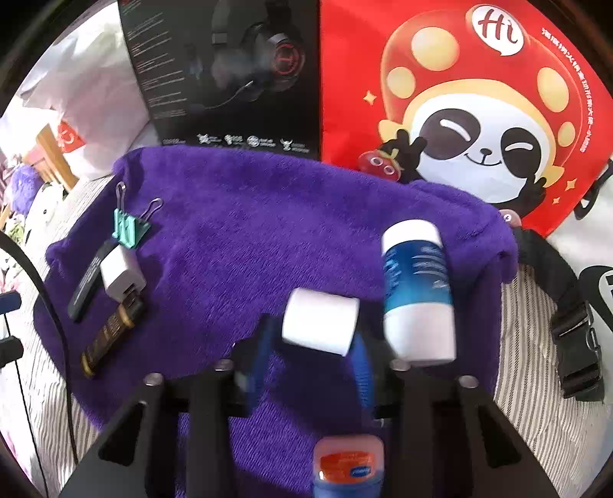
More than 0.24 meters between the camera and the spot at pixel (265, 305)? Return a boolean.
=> False
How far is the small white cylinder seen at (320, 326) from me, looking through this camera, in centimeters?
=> I'd estimate 10.1 centimeters.
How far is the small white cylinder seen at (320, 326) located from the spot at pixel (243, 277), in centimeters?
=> Approximately 6.4 centimeters.
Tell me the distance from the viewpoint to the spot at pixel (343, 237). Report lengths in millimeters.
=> Looks like 153 millimeters.
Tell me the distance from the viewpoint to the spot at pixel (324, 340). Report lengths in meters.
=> That's 0.101 meters.
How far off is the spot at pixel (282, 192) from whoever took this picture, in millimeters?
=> 161 millimeters from the camera.
